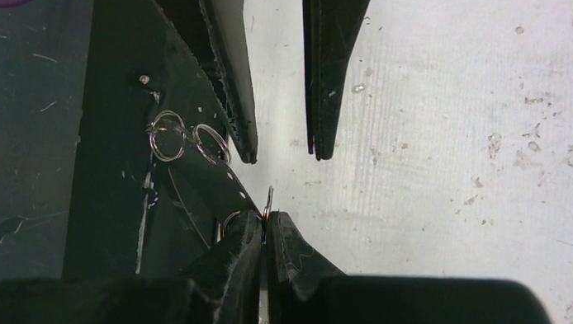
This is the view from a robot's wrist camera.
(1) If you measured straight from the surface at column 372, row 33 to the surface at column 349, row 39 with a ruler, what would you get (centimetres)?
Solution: About 24.3 cm.
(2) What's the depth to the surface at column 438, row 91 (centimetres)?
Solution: About 31.3 cm.
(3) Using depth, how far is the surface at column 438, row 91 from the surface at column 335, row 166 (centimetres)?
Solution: About 10.8 cm.
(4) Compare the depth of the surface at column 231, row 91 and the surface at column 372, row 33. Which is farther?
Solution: The surface at column 372, row 33.
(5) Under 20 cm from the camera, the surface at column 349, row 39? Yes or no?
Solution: Yes.
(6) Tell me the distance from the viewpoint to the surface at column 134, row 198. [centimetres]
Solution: About 31.3 cm.
